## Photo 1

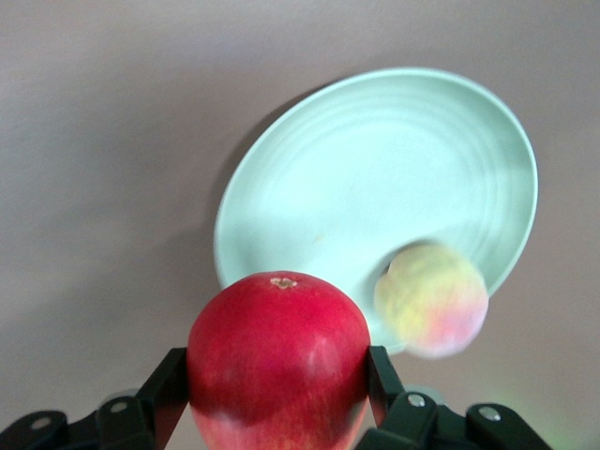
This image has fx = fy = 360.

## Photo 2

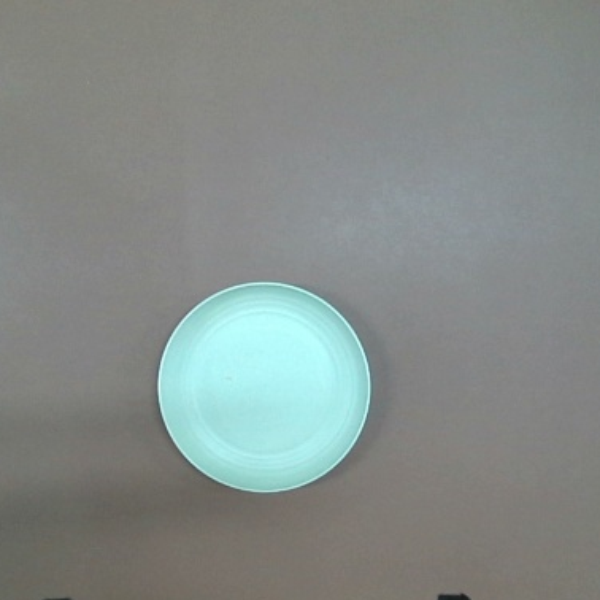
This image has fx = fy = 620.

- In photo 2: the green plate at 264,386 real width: 22 cm.
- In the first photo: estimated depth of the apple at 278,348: 12 cm.
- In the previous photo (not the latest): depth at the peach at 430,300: 23 cm.
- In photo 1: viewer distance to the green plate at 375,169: 24 cm.
